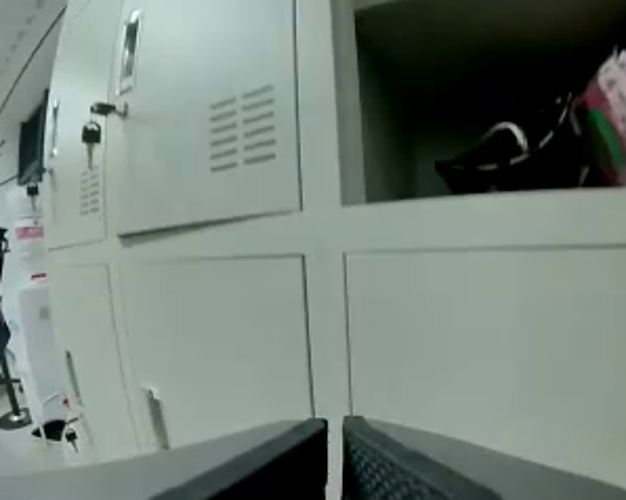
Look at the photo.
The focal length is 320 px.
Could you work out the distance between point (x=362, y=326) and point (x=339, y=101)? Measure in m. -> 0.148 m
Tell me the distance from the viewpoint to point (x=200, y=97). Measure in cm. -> 25.9 cm
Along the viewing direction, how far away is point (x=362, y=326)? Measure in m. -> 0.195 m
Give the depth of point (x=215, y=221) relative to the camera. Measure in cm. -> 25.6 cm
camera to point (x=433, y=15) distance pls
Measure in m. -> 0.243 m
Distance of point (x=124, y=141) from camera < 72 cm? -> yes
